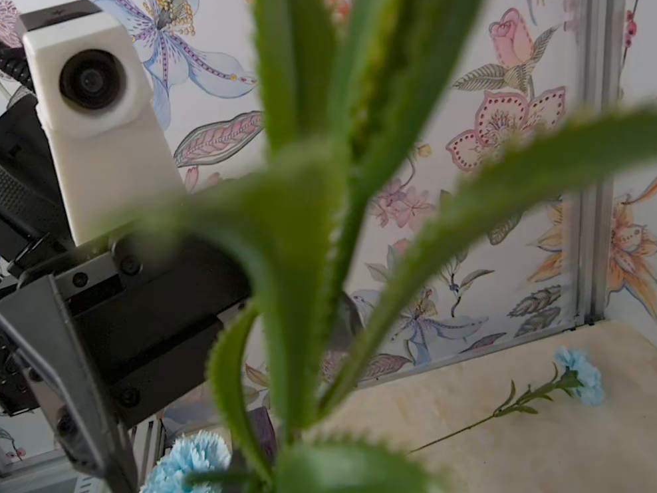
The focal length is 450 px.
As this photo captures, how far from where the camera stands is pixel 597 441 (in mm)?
627

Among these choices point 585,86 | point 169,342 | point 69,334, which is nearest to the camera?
point 69,334

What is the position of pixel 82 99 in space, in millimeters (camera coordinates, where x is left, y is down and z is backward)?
(83, -46, -137)

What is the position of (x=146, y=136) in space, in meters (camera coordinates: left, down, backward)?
(0.069, -0.039, -0.158)

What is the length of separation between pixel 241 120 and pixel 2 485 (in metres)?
0.715

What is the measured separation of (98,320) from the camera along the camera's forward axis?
162 mm

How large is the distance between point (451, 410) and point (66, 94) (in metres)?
0.674

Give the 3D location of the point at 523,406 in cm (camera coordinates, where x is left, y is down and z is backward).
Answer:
(-26.0, 20.1, -68.0)

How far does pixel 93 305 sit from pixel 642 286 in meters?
0.748

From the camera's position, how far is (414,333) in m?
0.782

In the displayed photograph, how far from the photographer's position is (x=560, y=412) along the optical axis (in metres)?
0.666

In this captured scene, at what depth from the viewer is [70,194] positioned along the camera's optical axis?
152 mm

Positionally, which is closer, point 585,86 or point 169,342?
point 169,342

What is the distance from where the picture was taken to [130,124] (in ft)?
0.496

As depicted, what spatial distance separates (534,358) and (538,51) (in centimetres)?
41.6

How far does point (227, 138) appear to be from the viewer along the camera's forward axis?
57.0cm

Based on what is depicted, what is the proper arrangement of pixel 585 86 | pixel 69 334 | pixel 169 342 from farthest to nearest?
pixel 585 86
pixel 169 342
pixel 69 334

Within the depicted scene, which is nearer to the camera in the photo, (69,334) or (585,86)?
(69,334)

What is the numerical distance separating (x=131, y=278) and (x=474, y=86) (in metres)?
0.557

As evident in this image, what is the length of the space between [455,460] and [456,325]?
21.1 centimetres

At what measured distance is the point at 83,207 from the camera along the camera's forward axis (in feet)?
0.511

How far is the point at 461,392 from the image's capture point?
719 mm
